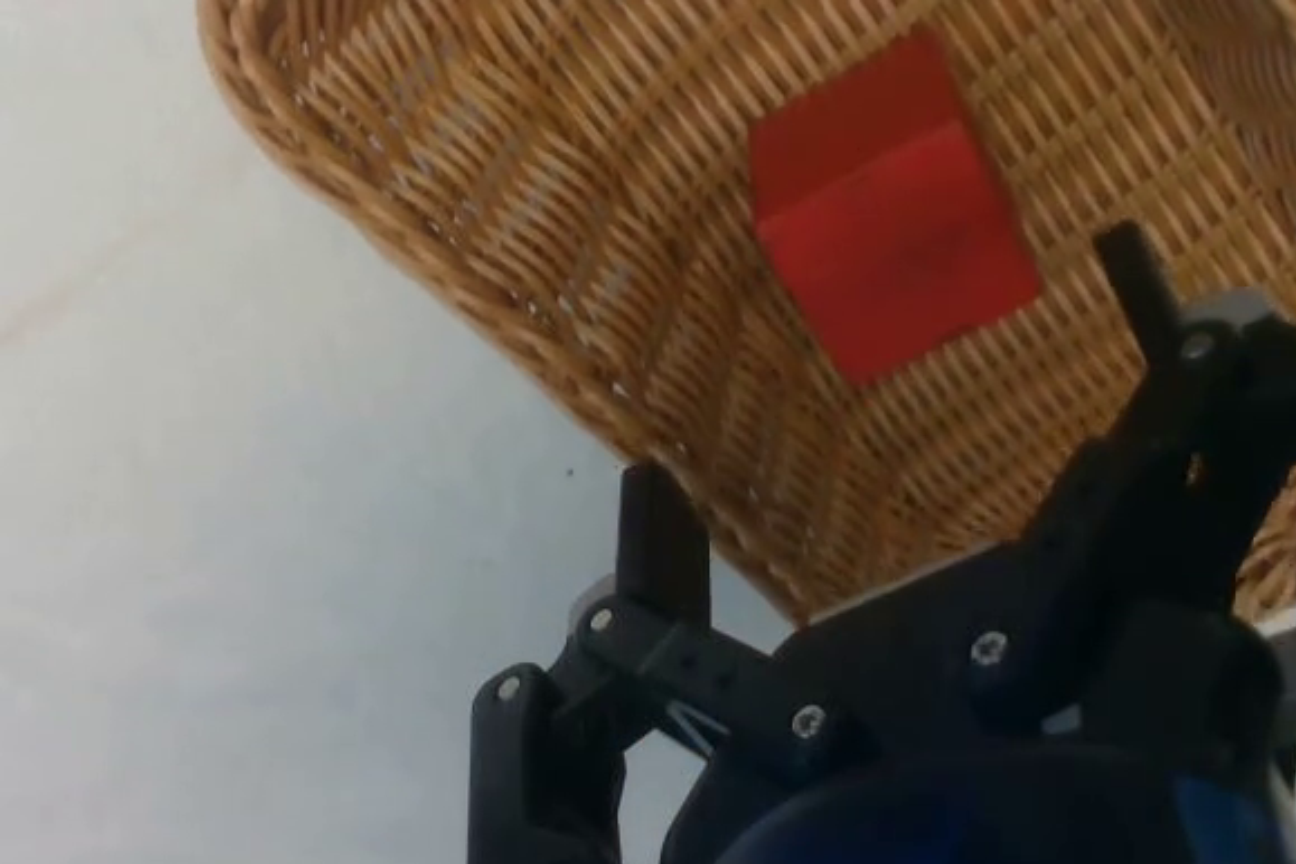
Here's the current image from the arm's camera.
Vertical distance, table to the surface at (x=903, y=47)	2.3 centimetres.
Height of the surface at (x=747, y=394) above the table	3.0 centimetres.
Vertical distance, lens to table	33.3 centimetres.
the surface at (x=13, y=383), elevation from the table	0.0 centimetres.
